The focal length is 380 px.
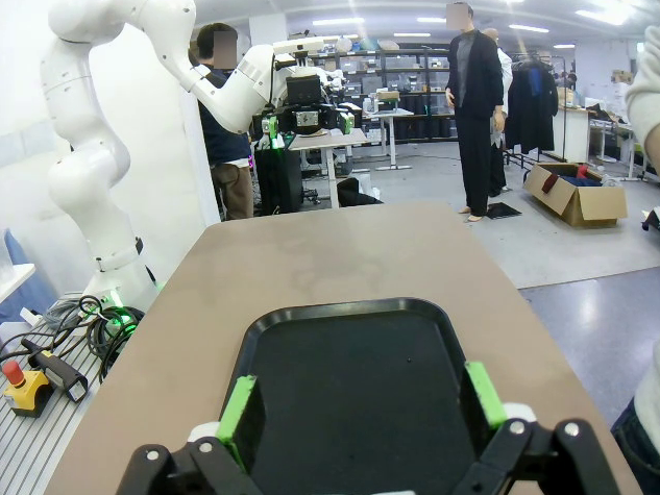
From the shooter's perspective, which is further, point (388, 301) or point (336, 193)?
point (336, 193)

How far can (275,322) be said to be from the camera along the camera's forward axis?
0.504 metres

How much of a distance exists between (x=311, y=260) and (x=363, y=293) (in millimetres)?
156

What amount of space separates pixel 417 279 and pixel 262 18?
5.928 m

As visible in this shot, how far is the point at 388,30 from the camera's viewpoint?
524.4cm

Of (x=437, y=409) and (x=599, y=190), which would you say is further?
(x=599, y=190)

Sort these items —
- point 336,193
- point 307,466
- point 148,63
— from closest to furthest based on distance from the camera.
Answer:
1. point 307,466
2. point 148,63
3. point 336,193

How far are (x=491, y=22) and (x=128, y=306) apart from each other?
250.30 inches

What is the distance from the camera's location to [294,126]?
530 mm

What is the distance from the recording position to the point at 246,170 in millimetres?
2226

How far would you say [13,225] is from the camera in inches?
72.83

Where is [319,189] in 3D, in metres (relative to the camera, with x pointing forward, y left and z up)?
(4.255, 0.117, 0.660)

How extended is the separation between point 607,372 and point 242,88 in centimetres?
182.4

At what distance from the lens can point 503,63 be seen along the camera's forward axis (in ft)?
9.623

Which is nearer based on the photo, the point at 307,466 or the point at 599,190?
the point at 307,466

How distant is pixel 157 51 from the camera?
600 mm

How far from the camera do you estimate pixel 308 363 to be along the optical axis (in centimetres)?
41.6

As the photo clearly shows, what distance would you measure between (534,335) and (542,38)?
6781mm

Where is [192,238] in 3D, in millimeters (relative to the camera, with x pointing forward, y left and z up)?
(1992, 753, 54)

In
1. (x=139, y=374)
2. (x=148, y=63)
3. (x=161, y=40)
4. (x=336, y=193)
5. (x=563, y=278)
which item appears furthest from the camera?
(x=336, y=193)

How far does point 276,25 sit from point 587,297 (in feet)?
18.272

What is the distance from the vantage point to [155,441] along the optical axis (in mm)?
332

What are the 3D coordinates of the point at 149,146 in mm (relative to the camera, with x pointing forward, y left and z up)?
(1745, 915, 521)
